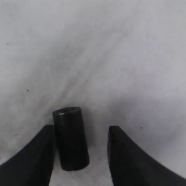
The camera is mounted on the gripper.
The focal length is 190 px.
Edge to edge, how wide is the black sleeve located at (70,137)? Reply in plain English.
My estimate is 18 millimetres.
Please, the length of the black sleeve located at (70,137)? Reply in plain English.
It measures roughly 37 millimetres.
Estimate how far the black sleeve located at (70,137) lies from the white cloth located at (70,46) in the physical scene. Reply in plain English.
I'd say 58 millimetres.
How far does the black sleeve located at (70,137) lie from the point of view of this shot? Reply in plain English.
About 112 millimetres from the camera.
